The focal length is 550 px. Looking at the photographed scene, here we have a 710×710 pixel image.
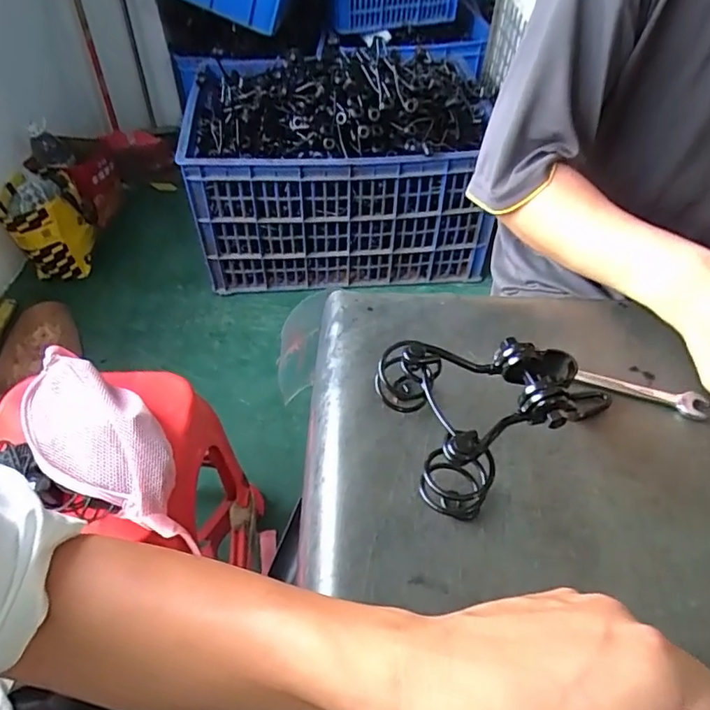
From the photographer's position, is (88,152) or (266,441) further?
(88,152)

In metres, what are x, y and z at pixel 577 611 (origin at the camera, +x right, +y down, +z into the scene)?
(0.094, 0.108, 0.231)

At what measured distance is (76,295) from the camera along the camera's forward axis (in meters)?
1.556

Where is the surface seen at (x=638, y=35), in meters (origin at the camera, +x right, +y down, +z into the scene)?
(0.242, -0.273, 0.467)

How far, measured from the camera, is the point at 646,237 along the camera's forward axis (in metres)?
0.457

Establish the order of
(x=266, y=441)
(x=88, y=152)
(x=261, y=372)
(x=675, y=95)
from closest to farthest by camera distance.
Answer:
1. (x=675, y=95)
2. (x=266, y=441)
3. (x=261, y=372)
4. (x=88, y=152)

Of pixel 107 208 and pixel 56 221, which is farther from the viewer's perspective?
pixel 107 208

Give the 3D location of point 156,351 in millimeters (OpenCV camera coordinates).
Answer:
(-520, -10, 1437)

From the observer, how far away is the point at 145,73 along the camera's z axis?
1.873 meters

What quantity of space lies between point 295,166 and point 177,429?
2.480ft

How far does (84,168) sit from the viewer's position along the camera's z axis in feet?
5.426

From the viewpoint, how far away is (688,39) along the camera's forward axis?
463 mm

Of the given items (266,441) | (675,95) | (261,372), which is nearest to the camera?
(675,95)

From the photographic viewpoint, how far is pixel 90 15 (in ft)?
5.763

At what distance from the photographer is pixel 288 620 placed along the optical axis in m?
0.253

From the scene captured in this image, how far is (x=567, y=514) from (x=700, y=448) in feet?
0.426

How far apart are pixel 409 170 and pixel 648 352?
930mm

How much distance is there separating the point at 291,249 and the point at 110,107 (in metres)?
0.982

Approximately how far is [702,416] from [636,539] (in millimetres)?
133

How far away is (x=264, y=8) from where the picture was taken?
5.086 feet

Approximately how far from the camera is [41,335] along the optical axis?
1414mm

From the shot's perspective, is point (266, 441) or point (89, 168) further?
point (89, 168)

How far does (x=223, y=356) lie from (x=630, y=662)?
51.15 inches
